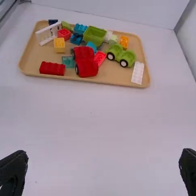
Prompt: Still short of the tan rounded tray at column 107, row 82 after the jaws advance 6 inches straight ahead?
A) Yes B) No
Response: A

